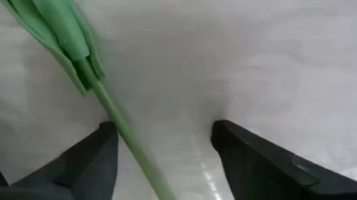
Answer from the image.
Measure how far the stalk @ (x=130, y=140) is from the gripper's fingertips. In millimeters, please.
16 mm
